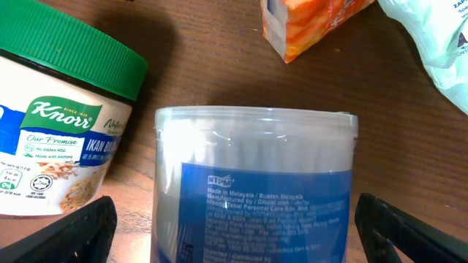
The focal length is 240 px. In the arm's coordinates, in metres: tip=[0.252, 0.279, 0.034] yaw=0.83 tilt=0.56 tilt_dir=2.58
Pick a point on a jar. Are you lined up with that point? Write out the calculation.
Jar: pixel (72, 73)
Going straight down, the gripper lands at: (231, 217)
Error right in the image ~ -0.063 m
Error up in the image ~ 0.057 m
Image right, in the arm's axes = (cos(yaw), sin(yaw)) = (cos(0.83), sin(0.83)) = (0.675, 0.738)
Image up, in the arm's axes = (-sin(yaw), cos(yaw)) = (-0.738, 0.675)
Move = error right * image right + error up * image up = -0.063 * (0.675, 0.738) + 0.057 * (-0.738, 0.675) = (-0.085, -0.008) m
Target = tip + move = (0.252, 0.279) + (-0.085, -0.008) = (0.167, 0.271) m
Length of the move = sqrt((-0.085)**2 + (-0.008)**2) = 0.085 m
Lined up (within 0.02 m)? 0.085 >= 0.02, so no
